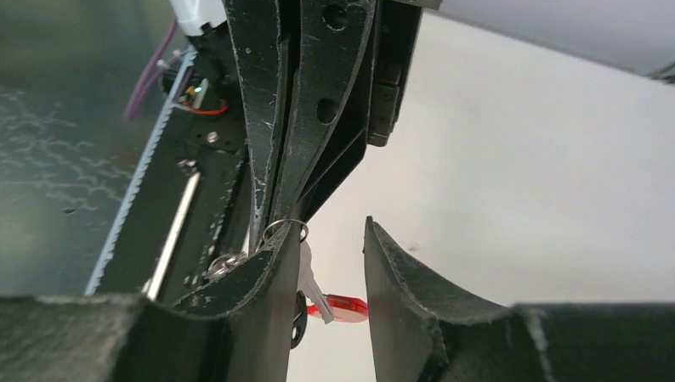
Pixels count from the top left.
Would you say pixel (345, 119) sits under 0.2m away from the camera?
Yes

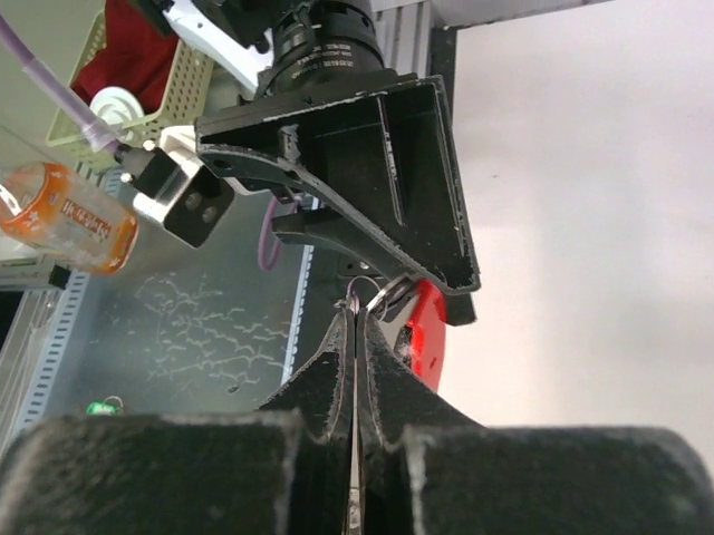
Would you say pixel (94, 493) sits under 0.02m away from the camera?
No

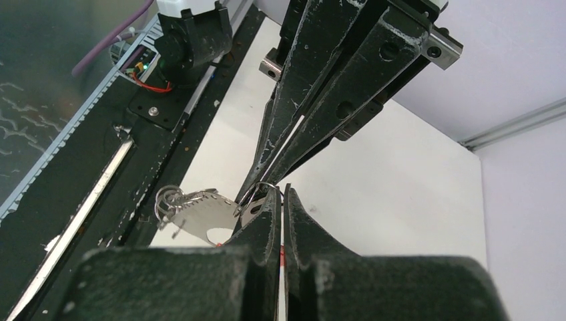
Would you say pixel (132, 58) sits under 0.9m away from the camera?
Yes

